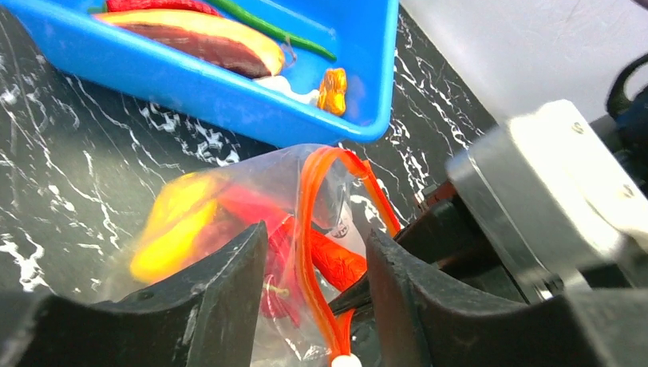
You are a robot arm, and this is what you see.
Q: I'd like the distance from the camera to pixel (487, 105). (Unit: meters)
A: It's roughly 0.683 meters from the lens.
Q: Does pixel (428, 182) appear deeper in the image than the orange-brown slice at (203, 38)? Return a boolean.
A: True
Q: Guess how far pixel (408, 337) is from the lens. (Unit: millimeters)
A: I'd say 79 millimeters.
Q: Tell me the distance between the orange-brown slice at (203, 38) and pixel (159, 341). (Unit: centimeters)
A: approx 44.5 centimeters
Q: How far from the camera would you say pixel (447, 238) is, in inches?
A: Around 5.8 inches.
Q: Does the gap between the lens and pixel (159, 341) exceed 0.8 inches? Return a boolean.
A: True
